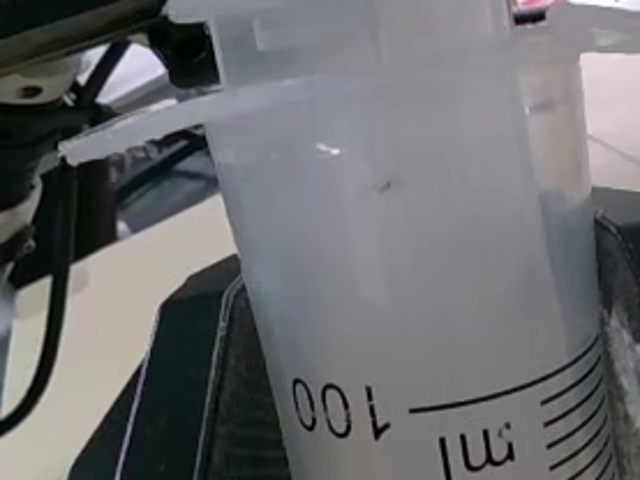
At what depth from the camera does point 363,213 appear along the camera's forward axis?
0.240 feet

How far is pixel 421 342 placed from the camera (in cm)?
7.4

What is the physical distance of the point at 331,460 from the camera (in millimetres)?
79

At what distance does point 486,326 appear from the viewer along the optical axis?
0.074 m

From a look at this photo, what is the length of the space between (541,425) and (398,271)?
0.018 metres

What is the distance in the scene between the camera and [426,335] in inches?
2.91

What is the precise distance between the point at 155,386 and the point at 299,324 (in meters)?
0.013

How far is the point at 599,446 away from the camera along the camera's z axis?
8.1 cm

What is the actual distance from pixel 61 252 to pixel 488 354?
0.248 meters

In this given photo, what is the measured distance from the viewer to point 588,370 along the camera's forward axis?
0.258 feet

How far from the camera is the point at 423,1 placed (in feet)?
0.226

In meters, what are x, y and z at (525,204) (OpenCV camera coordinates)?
(0.017, -0.003, 0.074)

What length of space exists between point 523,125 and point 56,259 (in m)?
0.251

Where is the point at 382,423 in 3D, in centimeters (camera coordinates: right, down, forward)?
(0.5, 1.5, 7.6)

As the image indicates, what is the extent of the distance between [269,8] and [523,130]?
0.022 metres

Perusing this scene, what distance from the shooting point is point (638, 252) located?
0.250ft

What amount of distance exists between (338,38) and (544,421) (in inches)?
1.42

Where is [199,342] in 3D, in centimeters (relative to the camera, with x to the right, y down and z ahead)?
(-1.0, 0.8, 7.6)
